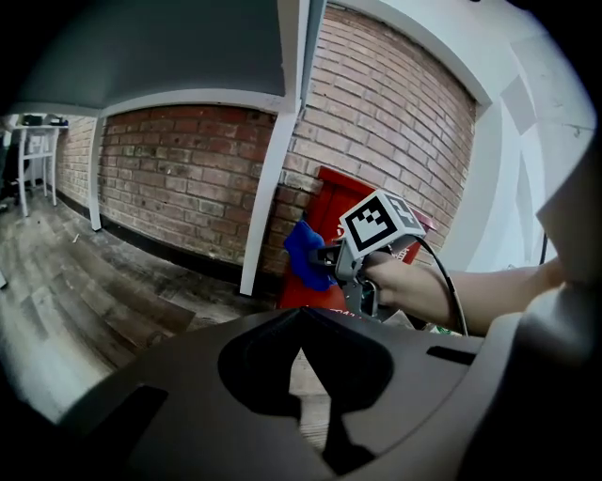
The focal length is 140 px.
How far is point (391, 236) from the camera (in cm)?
13.7
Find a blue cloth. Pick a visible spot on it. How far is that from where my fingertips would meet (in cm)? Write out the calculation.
Where the fingertips would meet: pixel (310, 303), depth ~ 11.0 cm
Blue cloth: pixel (302, 240), depth ~ 27.8 cm
Forward = object depth - fingertip depth = 27.8 - 11.0 = 16.8 cm
Right of the fingertips ~ -0.5 cm
Down from the fingertips ~ -4.9 cm
Distance = sqrt(forward**2 + right**2 + down**2) = sqrt(16.8**2 + (-0.5)**2 + (-4.9)**2) = 17.5 cm
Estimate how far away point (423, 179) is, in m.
0.490
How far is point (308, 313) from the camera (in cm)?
9.3
